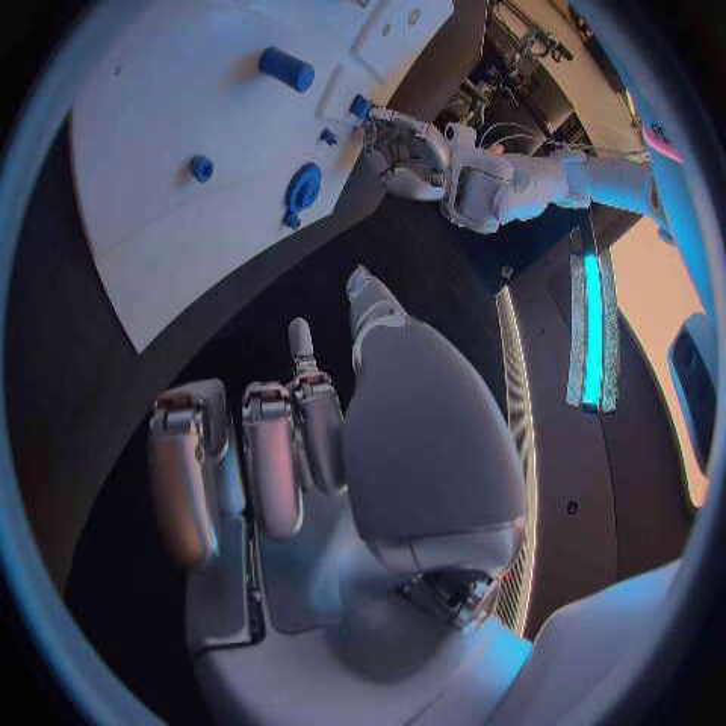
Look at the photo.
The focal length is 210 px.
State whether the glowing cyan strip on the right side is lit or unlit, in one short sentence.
The cyan strip is lit.
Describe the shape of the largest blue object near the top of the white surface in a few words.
A short cylinder
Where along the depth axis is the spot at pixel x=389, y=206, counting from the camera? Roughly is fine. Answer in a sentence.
That's 159 cm.
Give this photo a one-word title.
Robotics
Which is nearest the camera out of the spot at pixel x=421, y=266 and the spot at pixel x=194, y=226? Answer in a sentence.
The spot at pixel x=194, y=226 is closer to the camera.
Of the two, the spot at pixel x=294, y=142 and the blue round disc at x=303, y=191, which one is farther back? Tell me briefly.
The blue round disc at x=303, y=191, I'd say.
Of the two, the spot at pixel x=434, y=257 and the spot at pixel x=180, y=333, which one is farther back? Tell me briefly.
Farther: the spot at pixel x=434, y=257
